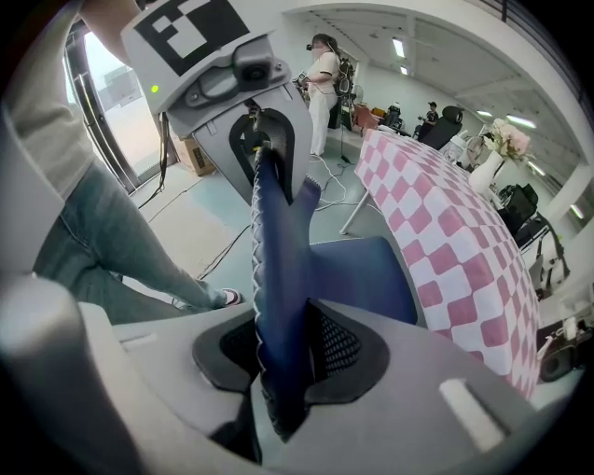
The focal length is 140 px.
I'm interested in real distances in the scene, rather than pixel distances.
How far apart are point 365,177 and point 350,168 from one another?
1286 millimetres

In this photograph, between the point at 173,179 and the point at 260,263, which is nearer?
the point at 260,263

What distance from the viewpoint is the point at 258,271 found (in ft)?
0.274

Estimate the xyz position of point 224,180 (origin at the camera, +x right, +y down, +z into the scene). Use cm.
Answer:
(-82.1, -63.8, 141.0)

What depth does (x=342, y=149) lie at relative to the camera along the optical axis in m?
2.187

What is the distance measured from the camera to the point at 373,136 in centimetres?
51.0

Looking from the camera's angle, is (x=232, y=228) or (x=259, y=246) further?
(x=232, y=228)

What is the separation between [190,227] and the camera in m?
1.038

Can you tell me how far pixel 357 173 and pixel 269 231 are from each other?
797 mm

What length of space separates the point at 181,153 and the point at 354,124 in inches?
184.07

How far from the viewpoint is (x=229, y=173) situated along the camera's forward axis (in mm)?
108

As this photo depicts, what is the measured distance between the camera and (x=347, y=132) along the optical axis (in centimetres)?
318.9

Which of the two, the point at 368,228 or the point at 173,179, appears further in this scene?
the point at 173,179

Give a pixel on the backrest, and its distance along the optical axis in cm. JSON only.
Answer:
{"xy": [277, 250], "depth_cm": 9.6}

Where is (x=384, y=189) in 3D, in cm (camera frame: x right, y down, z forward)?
(36.6, -19.6, 51.3)

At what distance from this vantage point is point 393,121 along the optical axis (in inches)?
146.02

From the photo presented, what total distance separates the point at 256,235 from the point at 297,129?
3.90 inches

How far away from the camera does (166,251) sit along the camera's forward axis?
89.3 cm
